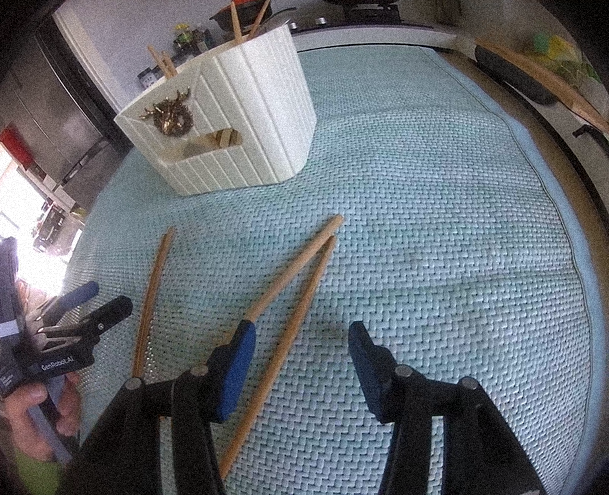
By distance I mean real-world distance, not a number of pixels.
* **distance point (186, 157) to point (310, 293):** 161 millimetres
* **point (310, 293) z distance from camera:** 145 millimetres
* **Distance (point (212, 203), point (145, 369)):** 167 millimetres
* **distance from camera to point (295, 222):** 173 millimetres
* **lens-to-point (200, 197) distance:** 229 millimetres
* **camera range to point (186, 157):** 178 millimetres
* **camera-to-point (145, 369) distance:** 150 millimetres
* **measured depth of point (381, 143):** 195 millimetres
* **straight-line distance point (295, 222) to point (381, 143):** 120 millimetres
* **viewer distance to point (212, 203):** 214 millimetres
